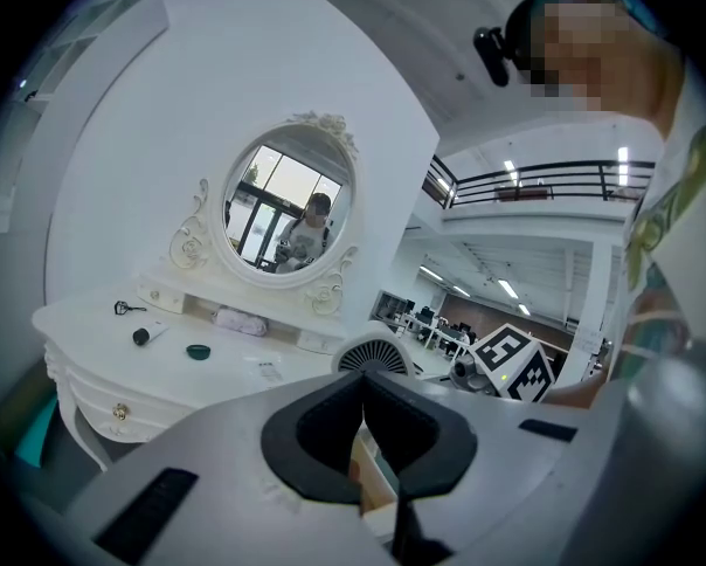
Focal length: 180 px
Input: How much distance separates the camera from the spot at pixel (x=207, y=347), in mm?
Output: 341
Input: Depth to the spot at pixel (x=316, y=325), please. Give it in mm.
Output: 608
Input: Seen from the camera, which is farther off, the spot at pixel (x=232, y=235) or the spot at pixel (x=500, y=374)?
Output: spot at pixel (x=232, y=235)
